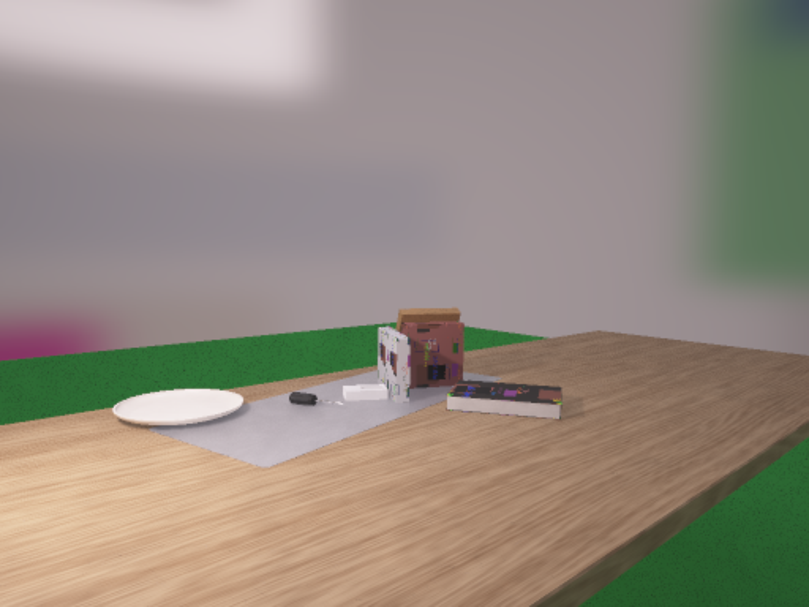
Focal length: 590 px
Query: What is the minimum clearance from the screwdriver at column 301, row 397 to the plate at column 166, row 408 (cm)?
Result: about 7.6 centimeters
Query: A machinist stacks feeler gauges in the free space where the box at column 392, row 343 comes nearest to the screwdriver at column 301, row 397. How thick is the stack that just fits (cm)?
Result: about 9.5 centimeters
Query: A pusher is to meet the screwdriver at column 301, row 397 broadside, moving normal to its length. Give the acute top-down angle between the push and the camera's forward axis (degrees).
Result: about 21 deg
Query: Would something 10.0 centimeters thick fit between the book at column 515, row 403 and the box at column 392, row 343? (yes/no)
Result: no
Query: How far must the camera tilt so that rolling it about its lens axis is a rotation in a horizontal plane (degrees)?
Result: about 85 deg
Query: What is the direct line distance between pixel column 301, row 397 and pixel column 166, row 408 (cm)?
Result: about 21.3 centimeters
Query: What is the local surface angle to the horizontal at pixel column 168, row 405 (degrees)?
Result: about 2 deg
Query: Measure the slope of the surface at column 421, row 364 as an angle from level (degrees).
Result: about 90 deg
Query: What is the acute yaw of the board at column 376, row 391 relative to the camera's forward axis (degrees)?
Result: about 78 deg
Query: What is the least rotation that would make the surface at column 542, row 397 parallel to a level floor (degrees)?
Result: about 2 deg
